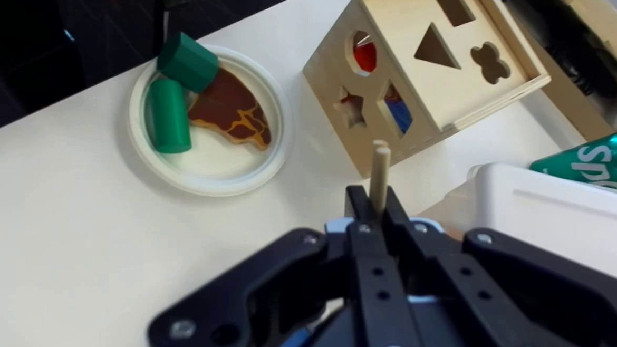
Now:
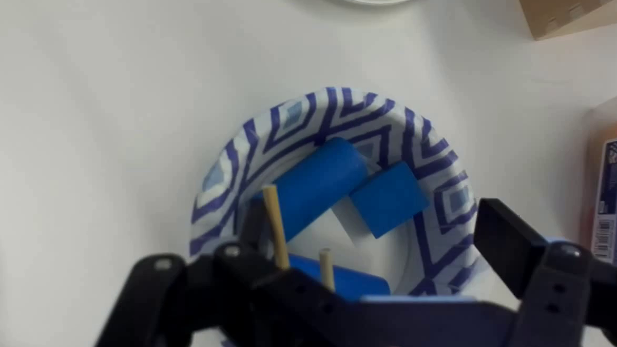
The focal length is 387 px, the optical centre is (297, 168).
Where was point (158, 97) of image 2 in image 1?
[93, 305]
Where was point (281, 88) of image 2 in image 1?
[182, 271]
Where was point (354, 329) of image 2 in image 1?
on the gripper
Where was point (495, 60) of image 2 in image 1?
[336, 202]
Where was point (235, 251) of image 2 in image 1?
on the gripper
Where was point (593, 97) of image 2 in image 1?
[412, 207]
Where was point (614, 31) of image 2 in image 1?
[420, 155]
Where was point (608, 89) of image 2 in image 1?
[423, 198]
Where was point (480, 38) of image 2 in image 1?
[323, 189]
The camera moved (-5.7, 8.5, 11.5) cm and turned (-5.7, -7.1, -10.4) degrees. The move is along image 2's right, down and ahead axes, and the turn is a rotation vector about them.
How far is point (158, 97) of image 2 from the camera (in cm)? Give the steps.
Same point in image 1: (93, 305)
Lens distortion: small
Corrected for the turn = (93, 305) rotated by (5.7, 7.1, 10.4) degrees = (139, 225)
Disparity in y = 225 − 97 = 128 px
Pixels from centre = 225 − 168 = 57 px
Depth = (focal length × move down − pixels from centre × move ahead) ÷ disparity = (387 × 8.5 − 57 × 11.5) ÷ 128 = (3289.5 − 655.5) ÷ 128 = 2634 ÷ 128 = 20.6 cm
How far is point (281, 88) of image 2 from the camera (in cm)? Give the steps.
Same point in image 1: (182, 271)
Lens distortion: small
Corrected for the turn = (182, 271) rotated by (5.7, 7.1, 10.4) degrees = (222, 211)
Disparity in y = 211 − 88 = 123 px
Pixels from centre = 211 − 168 = 43 px
Depth = (focal length × move down − pixels from centre × move ahead) ÷ disparity = (387 × 8.5 − 43 × 11.5) ÷ 123 = (3289.5 − 494.5) ÷ 123 = 2795 ÷ 123 = 22.7 cm
